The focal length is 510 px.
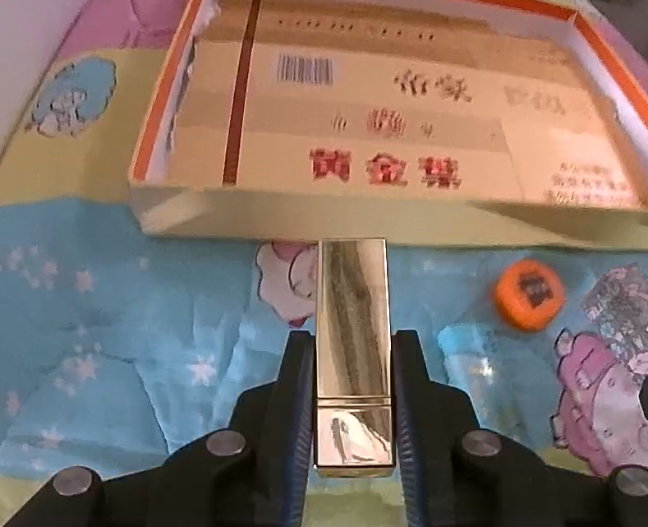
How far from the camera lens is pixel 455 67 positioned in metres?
0.30

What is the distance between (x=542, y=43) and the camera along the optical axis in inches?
13.75

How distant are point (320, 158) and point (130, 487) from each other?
0.631 feet

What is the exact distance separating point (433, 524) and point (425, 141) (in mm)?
220

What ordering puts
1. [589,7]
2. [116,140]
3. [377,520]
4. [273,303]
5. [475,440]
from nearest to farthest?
1. [475,440]
2. [377,520]
3. [273,303]
4. [116,140]
5. [589,7]

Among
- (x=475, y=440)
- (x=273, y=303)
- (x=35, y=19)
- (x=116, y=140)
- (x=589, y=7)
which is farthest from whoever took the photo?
(x=589, y=7)

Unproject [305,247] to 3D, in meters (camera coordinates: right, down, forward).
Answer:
(-0.008, -0.007, 0.216)

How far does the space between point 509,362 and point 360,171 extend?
115 mm

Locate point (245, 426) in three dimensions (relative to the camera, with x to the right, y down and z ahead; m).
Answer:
(-0.016, 0.032, 0.094)

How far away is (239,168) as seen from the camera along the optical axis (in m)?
0.23

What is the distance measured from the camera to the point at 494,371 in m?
0.19

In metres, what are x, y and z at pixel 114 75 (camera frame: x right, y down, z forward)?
(-0.128, -0.110, 0.269)

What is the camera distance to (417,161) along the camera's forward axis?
25.2 centimetres

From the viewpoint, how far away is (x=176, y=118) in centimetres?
24.5

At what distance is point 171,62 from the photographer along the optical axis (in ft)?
0.77

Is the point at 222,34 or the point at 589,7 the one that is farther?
the point at 589,7

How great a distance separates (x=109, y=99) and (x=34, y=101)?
0.05 metres

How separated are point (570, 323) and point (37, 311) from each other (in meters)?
0.23

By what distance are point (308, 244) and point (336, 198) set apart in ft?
0.10

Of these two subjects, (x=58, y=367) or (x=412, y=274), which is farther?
(x=412, y=274)

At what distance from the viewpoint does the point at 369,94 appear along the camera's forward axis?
273mm

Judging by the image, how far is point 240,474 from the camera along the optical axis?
0.08 metres

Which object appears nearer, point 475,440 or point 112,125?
point 475,440
